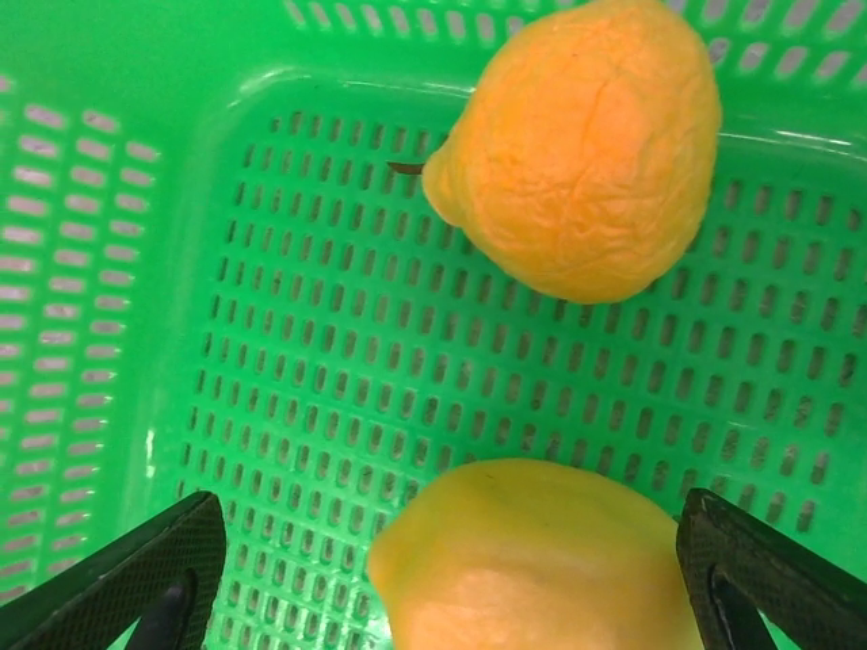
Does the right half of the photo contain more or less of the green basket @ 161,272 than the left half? less
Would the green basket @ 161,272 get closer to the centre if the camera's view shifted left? yes
